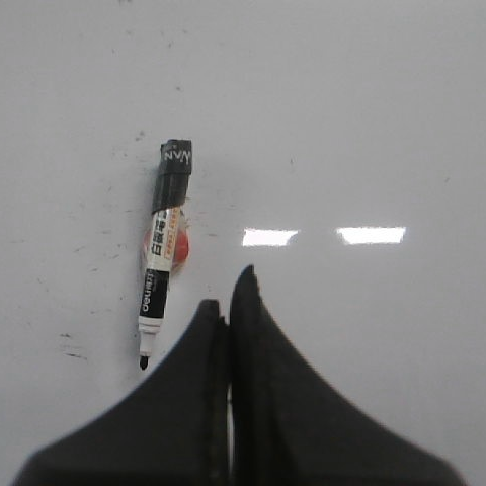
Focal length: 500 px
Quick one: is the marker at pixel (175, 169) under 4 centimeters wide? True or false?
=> True.
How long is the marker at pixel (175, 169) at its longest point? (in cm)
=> 14.5 centimeters.
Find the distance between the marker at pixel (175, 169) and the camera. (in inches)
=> 11.8 inches.
